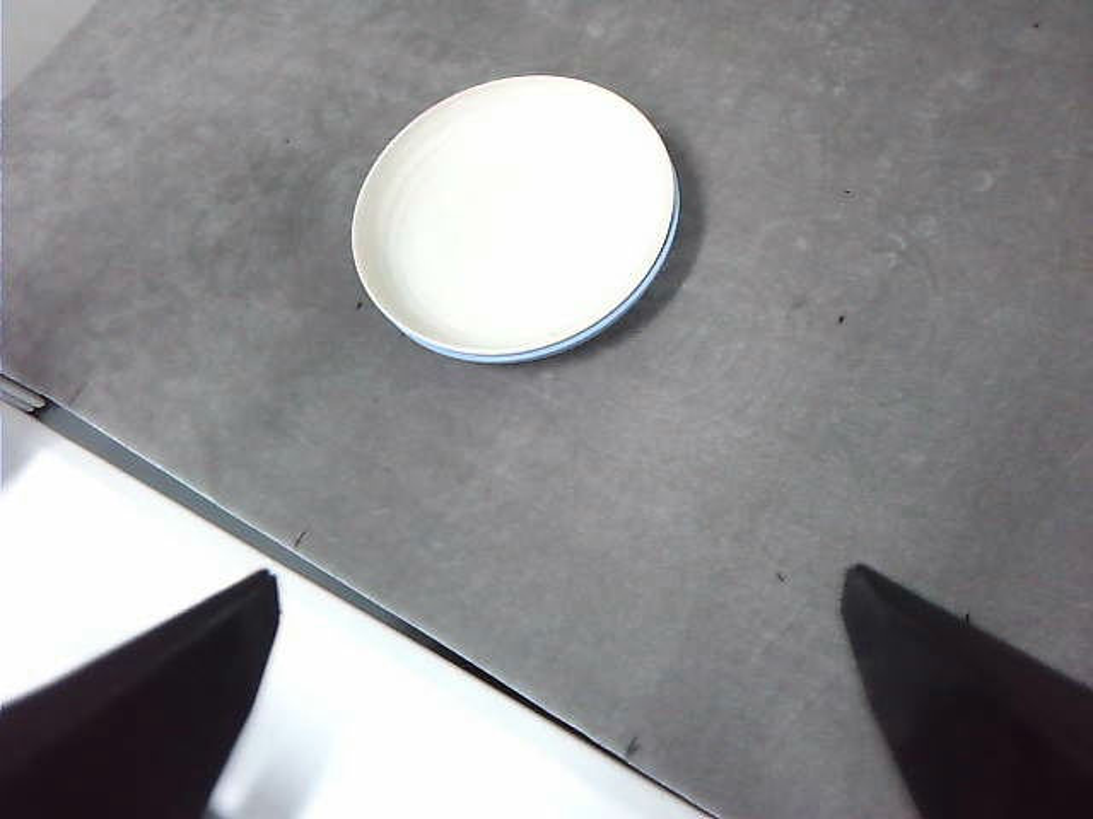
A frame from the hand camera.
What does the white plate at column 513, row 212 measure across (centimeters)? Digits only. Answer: 20.1
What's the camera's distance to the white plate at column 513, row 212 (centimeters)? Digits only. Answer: 50.0
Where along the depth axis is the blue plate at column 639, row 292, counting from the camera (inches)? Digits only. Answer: 17.4
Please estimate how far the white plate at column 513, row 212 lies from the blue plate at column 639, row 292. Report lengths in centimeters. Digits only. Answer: 11.3
